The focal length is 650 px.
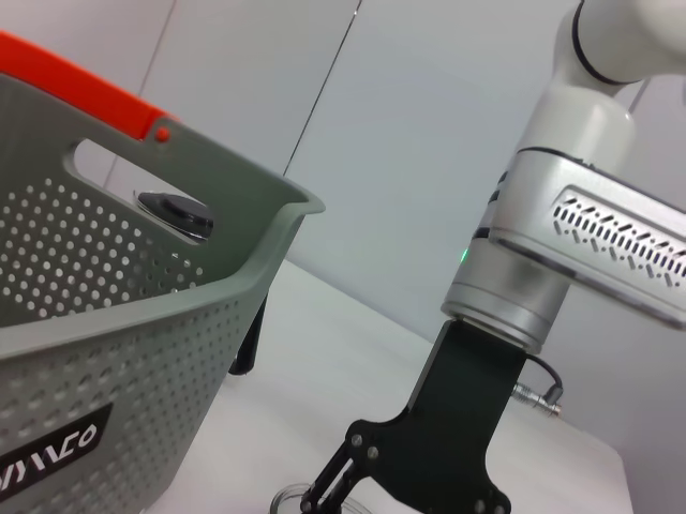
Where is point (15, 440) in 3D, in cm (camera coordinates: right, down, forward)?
(-9.5, 5.4, 19.7)

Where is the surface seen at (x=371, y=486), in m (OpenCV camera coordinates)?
(0.026, 0.167, 0.486)

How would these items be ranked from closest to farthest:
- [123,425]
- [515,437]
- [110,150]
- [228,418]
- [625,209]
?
1. [123,425]
2. [625,209]
3. [110,150]
4. [228,418]
5. [515,437]

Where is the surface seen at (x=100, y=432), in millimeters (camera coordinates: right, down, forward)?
(-86, 63, 241)

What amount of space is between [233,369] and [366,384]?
0.183 m

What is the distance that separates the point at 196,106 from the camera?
3.209 ft

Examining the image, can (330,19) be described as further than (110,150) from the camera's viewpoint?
Yes

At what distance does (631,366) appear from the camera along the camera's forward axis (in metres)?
0.800

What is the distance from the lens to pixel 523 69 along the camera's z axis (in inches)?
32.10

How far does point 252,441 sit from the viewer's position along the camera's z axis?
1.540 ft

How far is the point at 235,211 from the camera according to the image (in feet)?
1.265

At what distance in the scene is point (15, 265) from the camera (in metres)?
0.433

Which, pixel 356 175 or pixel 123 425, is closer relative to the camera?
pixel 123 425

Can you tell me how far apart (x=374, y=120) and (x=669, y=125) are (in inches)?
14.10

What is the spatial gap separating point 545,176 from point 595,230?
3.7 centimetres

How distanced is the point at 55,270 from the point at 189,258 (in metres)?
0.096

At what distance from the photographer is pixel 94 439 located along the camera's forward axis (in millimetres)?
241

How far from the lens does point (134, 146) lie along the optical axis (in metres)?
0.408

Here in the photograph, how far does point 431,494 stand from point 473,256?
0.129 meters

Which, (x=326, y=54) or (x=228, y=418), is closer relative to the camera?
(x=228, y=418)

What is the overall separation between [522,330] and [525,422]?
1.498ft

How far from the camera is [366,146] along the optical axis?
901 mm

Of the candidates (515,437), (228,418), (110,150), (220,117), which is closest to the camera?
(110,150)
